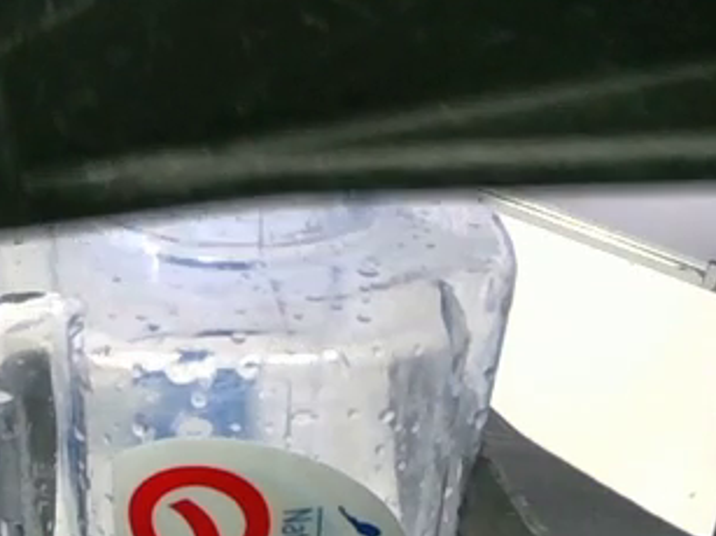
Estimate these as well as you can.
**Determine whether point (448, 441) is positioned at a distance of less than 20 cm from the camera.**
Yep

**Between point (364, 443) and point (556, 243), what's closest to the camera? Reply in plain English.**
Closer: point (364, 443)

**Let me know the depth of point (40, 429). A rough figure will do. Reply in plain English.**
Approximately 8 cm.

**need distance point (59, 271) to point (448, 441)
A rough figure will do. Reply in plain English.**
4 cm

